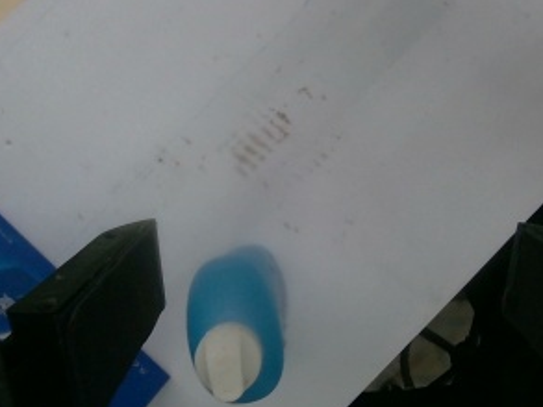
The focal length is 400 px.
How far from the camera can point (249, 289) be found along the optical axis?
0.229m

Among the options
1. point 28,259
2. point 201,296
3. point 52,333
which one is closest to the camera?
point 52,333

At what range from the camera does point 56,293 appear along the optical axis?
6.8 centimetres

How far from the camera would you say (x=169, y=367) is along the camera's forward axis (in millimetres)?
384

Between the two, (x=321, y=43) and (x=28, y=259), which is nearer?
(x=28, y=259)

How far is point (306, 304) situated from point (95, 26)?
13.43 inches

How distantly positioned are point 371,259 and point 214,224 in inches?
6.10

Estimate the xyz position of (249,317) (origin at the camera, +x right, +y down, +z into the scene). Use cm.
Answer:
(-1.2, 6.1, 21.4)

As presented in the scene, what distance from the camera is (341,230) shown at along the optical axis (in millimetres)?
385

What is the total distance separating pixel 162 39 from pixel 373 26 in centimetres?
20.8

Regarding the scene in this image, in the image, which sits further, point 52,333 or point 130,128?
point 130,128

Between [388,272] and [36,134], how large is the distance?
36.6 centimetres

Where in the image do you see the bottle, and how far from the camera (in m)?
(236, 322), 0.206 m

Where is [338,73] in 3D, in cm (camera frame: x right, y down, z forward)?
(6.6, -12.8, 39.3)

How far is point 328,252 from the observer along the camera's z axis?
384 millimetres

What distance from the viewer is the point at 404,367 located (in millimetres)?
911

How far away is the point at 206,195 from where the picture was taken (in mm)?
392

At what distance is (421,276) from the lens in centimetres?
37.9
